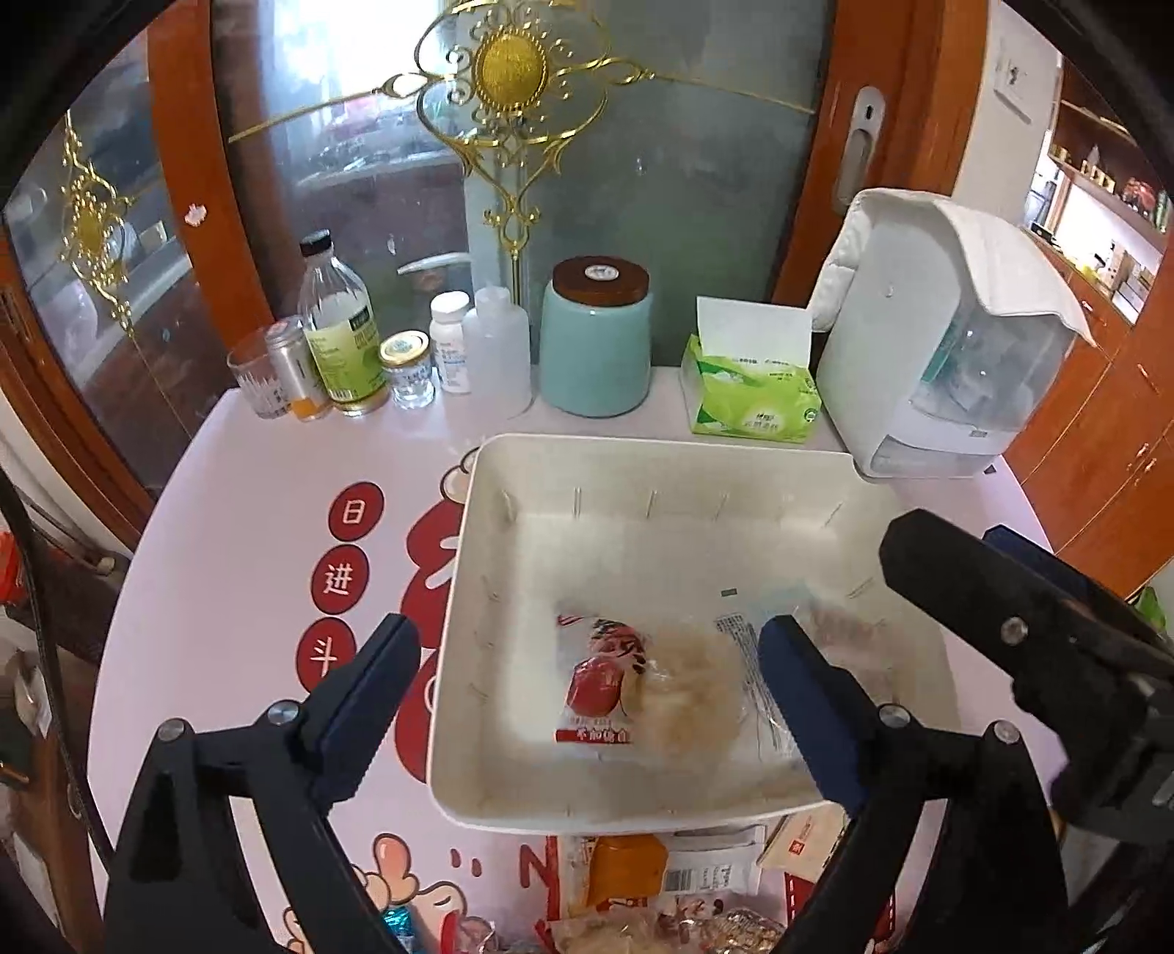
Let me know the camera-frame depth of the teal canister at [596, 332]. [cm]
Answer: 36.5 cm.
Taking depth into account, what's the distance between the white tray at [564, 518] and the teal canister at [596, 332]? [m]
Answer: 0.159 m.
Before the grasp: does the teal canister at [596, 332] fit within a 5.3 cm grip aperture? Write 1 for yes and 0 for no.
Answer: 0
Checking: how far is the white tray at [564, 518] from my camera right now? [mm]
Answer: 367 mm.
